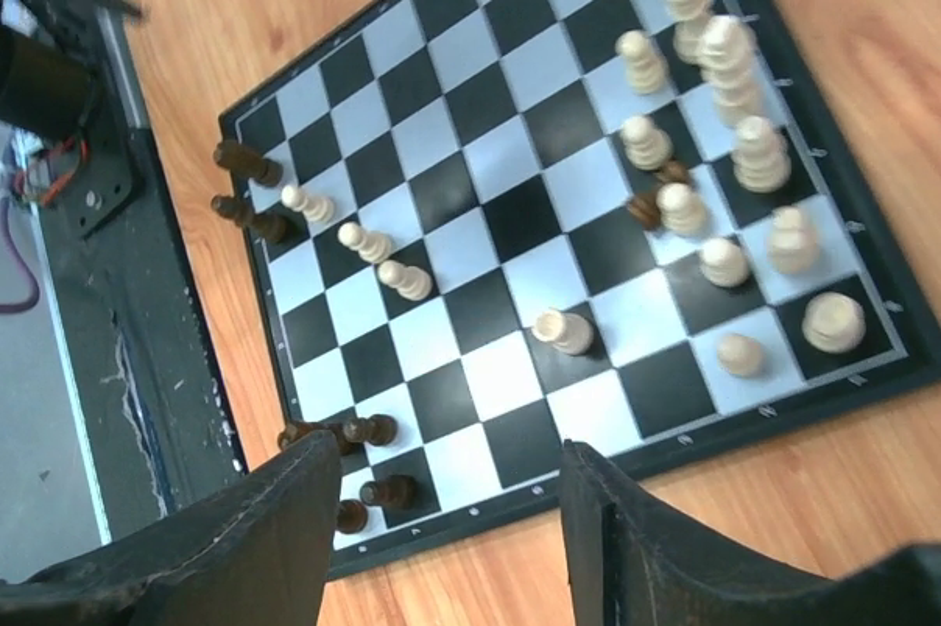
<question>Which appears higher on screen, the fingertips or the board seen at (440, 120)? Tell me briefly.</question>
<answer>The board seen at (440, 120) is higher in the photo.</answer>
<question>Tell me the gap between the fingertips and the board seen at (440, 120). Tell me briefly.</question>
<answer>About 226 mm straight-line.</answer>
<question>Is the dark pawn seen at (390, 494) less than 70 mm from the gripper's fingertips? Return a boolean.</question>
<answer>false</answer>
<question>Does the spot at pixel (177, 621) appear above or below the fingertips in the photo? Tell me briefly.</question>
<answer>The spot at pixel (177, 621) appears below the fingertips in the photo.</answer>
